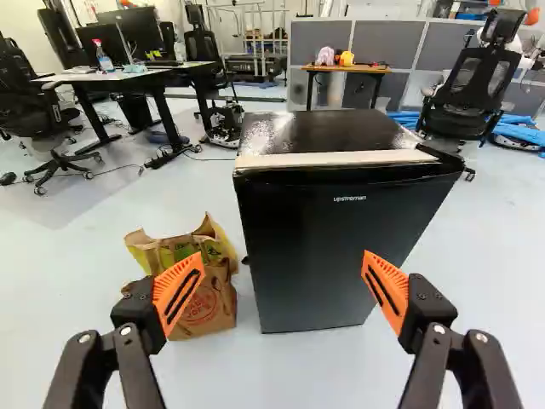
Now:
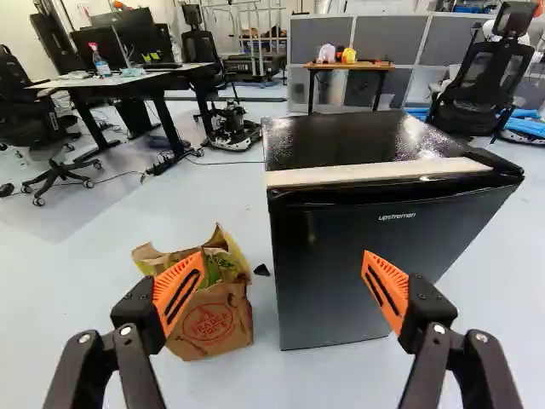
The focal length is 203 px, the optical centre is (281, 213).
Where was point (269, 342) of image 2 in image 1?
[251, 325]
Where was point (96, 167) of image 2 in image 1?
[96, 159]
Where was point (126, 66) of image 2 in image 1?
[129, 62]
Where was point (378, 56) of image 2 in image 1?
[376, 60]
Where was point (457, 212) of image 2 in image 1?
[407, 197]
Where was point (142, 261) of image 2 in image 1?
[134, 245]
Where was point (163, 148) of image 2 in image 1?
[162, 143]
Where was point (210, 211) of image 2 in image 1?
[204, 204]
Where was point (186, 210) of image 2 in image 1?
[181, 203]
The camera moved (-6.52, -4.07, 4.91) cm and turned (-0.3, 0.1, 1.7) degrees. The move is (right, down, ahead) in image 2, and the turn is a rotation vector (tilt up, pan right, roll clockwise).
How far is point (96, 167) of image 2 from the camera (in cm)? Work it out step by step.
Same point in image 1: (96, 159)
Lens distortion: small
Without the rotation = (96, 159) rotated by (0.3, -0.1, -1.7) degrees = (94, 163)
Shift in y = 163 - 167 = -4 px, too small to triangulate
Depth by eye ≈ 200.0 cm
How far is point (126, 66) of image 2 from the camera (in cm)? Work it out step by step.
Same point in image 1: (129, 62)
Lens distortion: small
Without the rotation = (129, 62) rotated by (0.3, -0.1, -1.7) degrees = (123, 65)
Shift in x = 123 - 126 = -3 px, too small to triangulate
Depth by eye ≈ 156.6 cm
